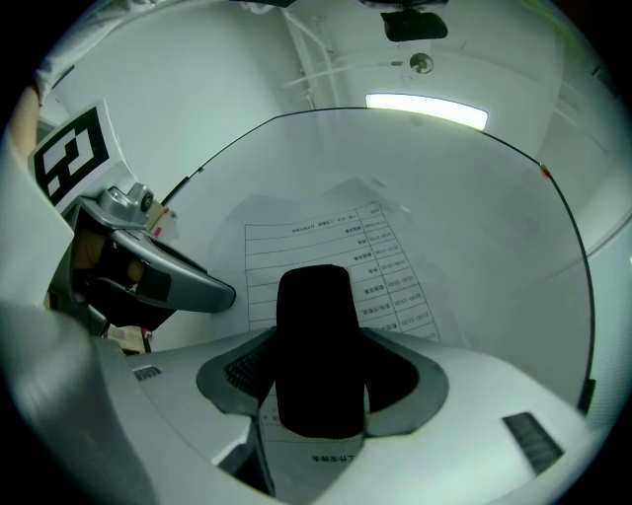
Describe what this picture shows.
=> A fisheye view from a gripper shows a white round-edged surface with a printed table on paper, a black and white square marker on the left, and a bright light on the ceiling.
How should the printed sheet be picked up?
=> Grip it gently by an edge so the paper doesn't crease or tear.
Who's farther from the camera here, the black block located at (321,365) or the spot at pixel (372,225)? Answer in JSON.
=> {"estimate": "spot at pixel (372,225)"}
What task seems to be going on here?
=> Possibly handling a printed sheet
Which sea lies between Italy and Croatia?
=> The Adriatic Sea lies between Italy and Croatia.
Taking 6 inches as the threshold, is the spot at pixel (363,299) beyond it from the camera? Answer in JSON.
=> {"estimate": false}
Compare the depth of the spot at pixel (342,189) and the spot at pixel (236,315); which is closer to the camera? Answer in JSON.
=> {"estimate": "spot at pixel (236,315)"}
